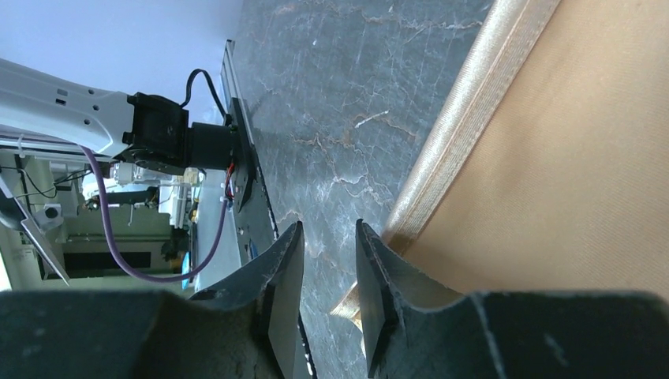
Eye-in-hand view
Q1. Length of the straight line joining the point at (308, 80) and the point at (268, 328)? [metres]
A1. 0.246

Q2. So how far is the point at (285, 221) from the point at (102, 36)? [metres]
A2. 0.561

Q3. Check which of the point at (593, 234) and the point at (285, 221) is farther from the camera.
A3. point at (285, 221)

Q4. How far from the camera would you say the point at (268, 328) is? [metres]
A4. 0.064

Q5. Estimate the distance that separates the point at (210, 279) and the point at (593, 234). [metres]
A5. 0.649

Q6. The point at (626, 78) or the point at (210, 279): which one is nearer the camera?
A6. point at (626, 78)

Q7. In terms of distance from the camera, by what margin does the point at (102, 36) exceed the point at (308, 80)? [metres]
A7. 0.324

